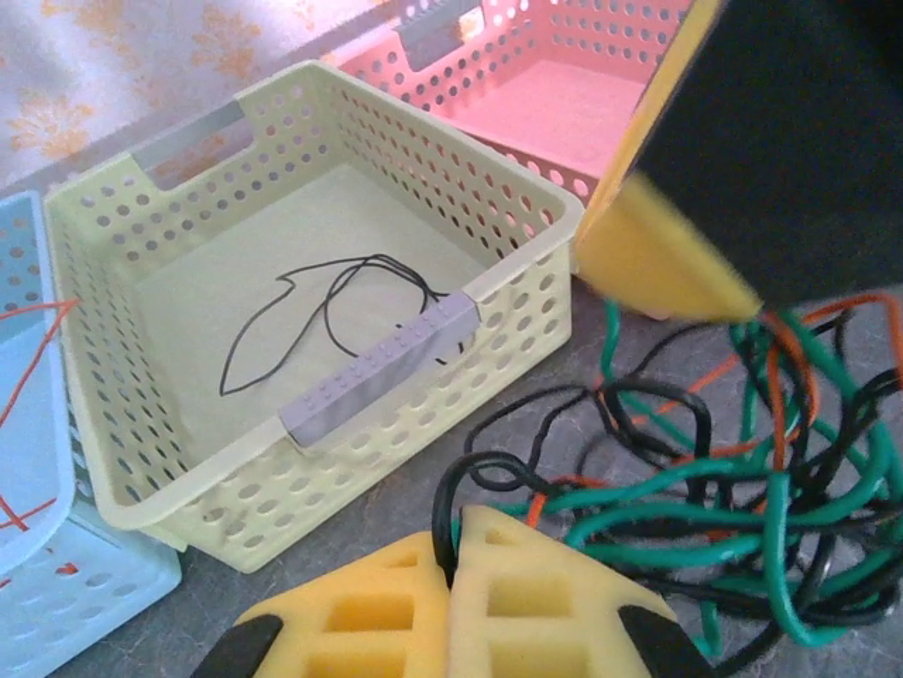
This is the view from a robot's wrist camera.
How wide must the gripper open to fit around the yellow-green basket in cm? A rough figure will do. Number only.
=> 21
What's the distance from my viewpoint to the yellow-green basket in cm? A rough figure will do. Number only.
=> 24
